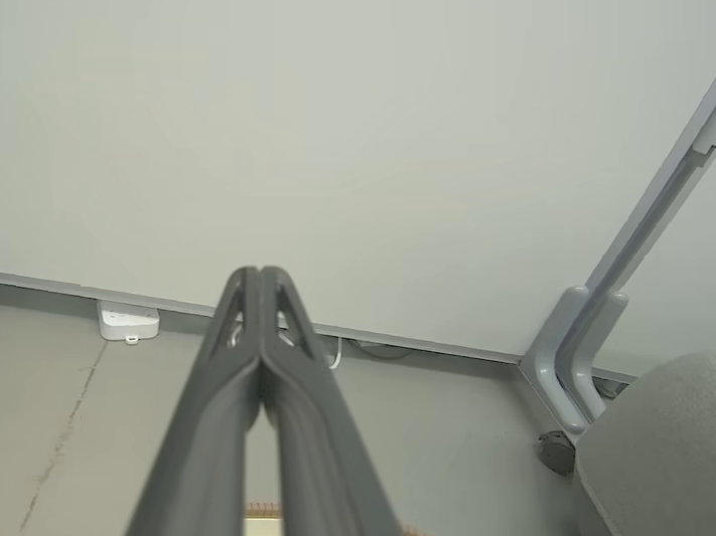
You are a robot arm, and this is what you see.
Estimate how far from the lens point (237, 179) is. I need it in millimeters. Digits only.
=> 671
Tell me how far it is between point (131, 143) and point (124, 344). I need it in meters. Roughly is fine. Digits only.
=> 0.33
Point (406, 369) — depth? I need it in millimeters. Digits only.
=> 943
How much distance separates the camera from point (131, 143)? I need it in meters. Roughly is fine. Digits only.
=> 0.61
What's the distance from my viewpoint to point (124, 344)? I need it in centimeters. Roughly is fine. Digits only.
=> 75
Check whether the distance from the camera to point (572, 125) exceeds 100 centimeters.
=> Nope.
